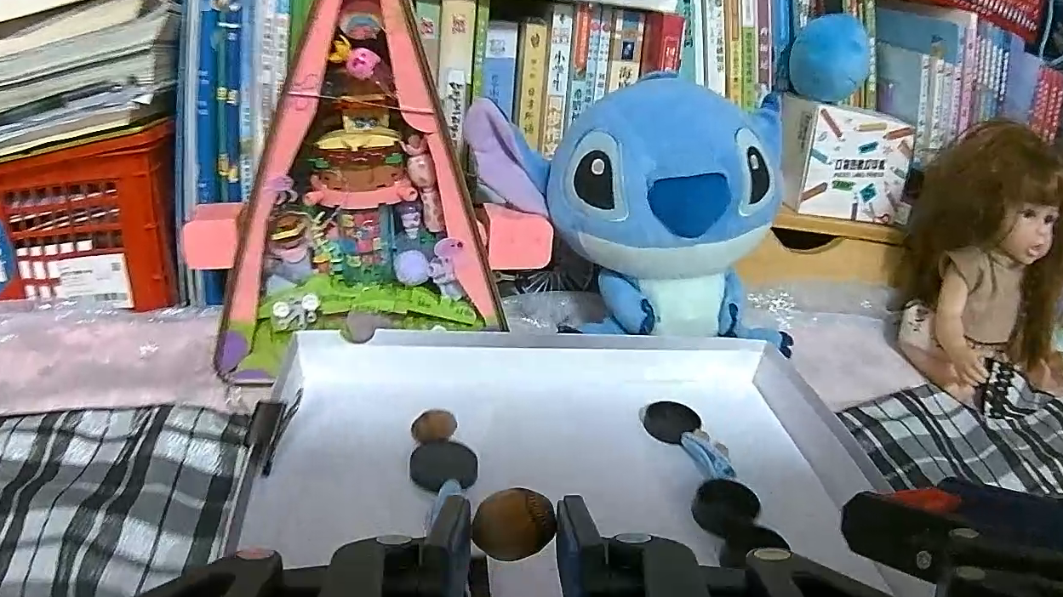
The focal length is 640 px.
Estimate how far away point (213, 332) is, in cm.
38.3
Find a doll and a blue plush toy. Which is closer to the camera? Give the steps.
Doll: pixel (991, 242), depth ≈ 40.6 cm
Blue plush toy: pixel (660, 184), depth ≈ 32.7 cm
Compare the depths: 32.7 < 40.6
Answer: blue plush toy
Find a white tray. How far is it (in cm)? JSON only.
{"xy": [547, 411], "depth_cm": 34.7}
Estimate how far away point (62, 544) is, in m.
0.216
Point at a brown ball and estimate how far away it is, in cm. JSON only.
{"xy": [514, 522], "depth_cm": 15.2}
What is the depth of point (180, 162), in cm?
37.8
